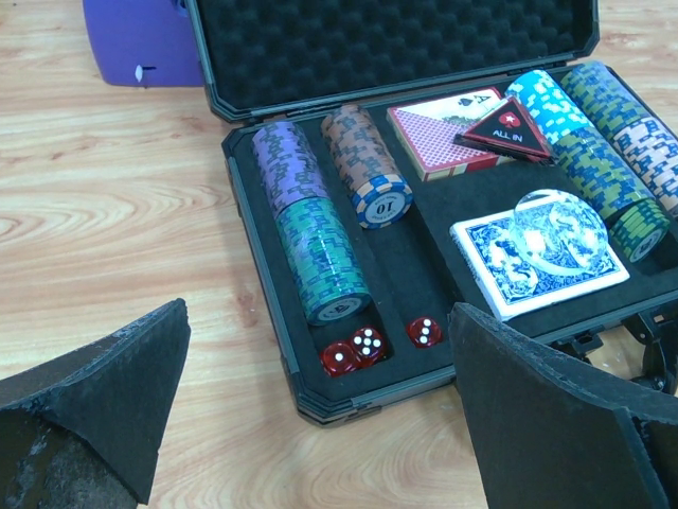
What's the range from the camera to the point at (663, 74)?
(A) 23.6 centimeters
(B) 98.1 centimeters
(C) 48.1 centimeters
(C) 48.1 centimeters

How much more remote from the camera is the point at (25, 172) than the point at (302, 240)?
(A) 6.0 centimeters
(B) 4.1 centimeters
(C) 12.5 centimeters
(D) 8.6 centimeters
(D) 8.6 centimeters

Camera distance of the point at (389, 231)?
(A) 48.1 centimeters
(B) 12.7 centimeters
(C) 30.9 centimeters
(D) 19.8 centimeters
(C) 30.9 centimeters

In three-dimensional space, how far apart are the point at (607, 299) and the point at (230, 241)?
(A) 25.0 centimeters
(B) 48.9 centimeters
(A) 25.0 centimeters

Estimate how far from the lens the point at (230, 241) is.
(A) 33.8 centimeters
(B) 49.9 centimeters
(A) 33.8 centimeters

